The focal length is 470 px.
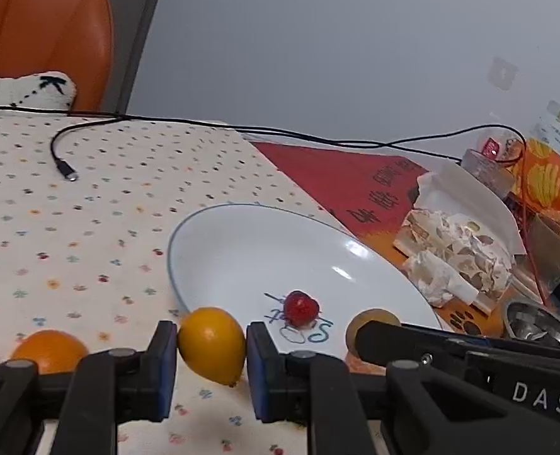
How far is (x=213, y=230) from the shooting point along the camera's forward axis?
1.115 ft

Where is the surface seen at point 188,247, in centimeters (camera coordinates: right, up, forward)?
(-6.1, -1.4, 30.8)

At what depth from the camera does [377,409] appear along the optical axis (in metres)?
0.10

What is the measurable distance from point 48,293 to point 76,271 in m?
0.03

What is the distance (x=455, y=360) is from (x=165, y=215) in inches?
11.67

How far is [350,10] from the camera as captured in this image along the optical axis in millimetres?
1047

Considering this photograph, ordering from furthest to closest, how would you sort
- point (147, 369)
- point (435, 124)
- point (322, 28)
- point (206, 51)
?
point (206, 51)
point (322, 28)
point (435, 124)
point (147, 369)

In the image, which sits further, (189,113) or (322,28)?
(189,113)

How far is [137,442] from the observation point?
8.02 inches

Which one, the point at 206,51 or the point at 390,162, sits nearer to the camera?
the point at 390,162

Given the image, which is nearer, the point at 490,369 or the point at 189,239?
the point at 490,369

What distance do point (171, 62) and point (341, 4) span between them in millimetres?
760

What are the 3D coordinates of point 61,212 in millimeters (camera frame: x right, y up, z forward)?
(-168, 12, 335)

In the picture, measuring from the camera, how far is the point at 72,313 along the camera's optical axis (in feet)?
0.84

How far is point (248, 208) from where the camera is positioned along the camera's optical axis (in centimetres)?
37.3

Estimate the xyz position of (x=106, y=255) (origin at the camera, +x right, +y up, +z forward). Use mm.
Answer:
(-121, -20, 314)

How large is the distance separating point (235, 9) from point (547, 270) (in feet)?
3.83

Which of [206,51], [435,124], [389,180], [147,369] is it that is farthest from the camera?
[206,51]

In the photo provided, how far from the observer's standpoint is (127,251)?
12.90 inches

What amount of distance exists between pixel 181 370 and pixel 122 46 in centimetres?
171.2

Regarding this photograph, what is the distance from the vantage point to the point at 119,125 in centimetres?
52.9

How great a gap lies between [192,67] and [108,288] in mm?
1352

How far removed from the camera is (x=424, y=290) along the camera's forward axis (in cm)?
44.0
